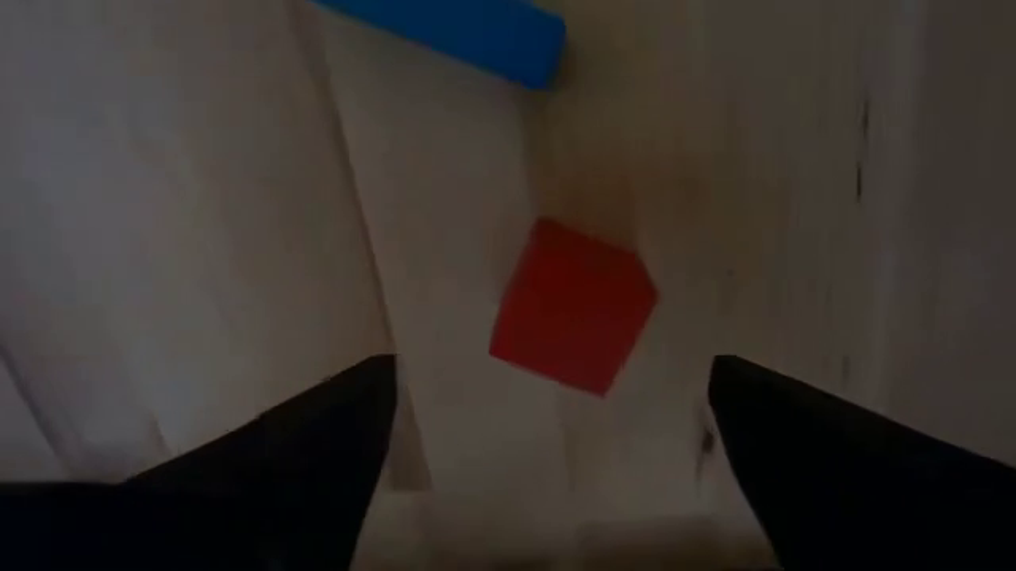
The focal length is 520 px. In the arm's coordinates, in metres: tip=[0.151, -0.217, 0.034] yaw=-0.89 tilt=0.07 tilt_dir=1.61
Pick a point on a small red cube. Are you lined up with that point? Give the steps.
Small red cube: at (572, 305)
Spot straight below the gripper: (557, 355)
Error right in the image: about 0.004 m
Error up in the image: about 0.012 m
Image right, in the arm's axes = (cos(yaw), sin(yaw)) = (cos(-0.89), sin(-0.89)) = (0.629, -0.777)
Image up, in the arm's axes = (-sin(yaw), cos(yaw)) = (0.777, 0.629)
Move = error right * image right + error up * image up = 0.004 * (0.629, -0.777) + 0.012 * (0.777, 0.629) = (0.012, 0.004) m
New position = tip + move = (0.151, -0.217) + (0.012, 0.004) = (0.163, -0.213) m
Length of the move = sqrt(0.012^2 + 0.004^2) = 0.013 m
Lined up (within 0.02 m)? 0.013 < 0.02, so yes
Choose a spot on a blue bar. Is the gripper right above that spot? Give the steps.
Blue bar: at (461, 34)
Spot straight below the gripper: (557, 355)
Error right in the image: about -0.020 m
Error up in the image: about 0.069 m
Image right, in the arm's axes = (cos(yaw), sin(yaw)) = (cos(-0.89), sin(-0.89)) = (0.629, -0.777)
Image up, in the arm's axes = (-sin(yaw), cos(yaw)) = (0.777, 0.629)
Move = error right * image right + error up * image up = -0.020 * (0.629, -0.777) + 0.069 * (0.777, 0.629) = (0.041, 0.059) m
New position = tip + move = (0.151, -0.217) + (0.041, 0.059) = (0.192, -0.158) m
Length of the move = sqrt(0.041^2 + 0.059^2) = 0.072 m
Lined up (within 0.02 m)? 0.072 >= 0.02, so no
